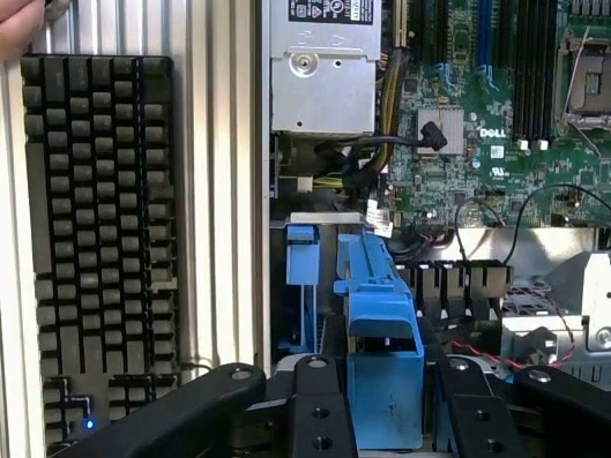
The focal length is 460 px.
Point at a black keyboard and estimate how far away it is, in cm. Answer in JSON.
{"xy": [99, 111], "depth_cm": 39.1}
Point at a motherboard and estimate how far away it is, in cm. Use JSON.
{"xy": [538, 37], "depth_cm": 43.5}
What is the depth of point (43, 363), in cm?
40.9
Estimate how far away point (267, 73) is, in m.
0.267
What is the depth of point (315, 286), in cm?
32.1
